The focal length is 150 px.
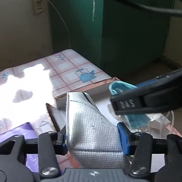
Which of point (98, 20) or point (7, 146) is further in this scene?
point (98, 20)

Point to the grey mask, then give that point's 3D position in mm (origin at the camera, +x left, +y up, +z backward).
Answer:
(90, 125), at (1, -29, -124)

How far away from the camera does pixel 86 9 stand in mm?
684

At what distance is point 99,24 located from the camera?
66.2cm

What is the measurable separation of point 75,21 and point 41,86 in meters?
0.53

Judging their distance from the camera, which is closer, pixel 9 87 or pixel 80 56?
pixel 9 87

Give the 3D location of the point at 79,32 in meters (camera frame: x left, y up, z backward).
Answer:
(0.063, 0.327, -0.806)

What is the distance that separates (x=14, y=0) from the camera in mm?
782

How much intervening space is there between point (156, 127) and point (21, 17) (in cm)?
103.3

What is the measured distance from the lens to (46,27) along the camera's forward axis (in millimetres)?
1056

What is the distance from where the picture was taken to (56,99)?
13.10 inches

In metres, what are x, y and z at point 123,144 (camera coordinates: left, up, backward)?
(-0.025, -0.041, -0.110)

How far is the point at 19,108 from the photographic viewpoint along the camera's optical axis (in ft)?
1.15

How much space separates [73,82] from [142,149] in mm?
365

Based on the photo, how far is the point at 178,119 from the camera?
0.85 metres

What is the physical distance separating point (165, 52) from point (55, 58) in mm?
1103

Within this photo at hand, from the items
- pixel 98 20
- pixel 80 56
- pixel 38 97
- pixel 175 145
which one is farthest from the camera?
pixel 98 20

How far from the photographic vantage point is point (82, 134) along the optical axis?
0.12m
